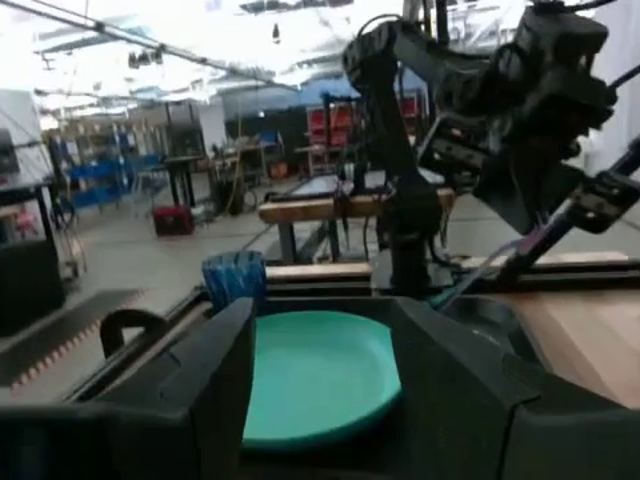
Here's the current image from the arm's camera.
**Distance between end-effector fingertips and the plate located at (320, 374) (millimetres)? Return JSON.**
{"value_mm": 406}

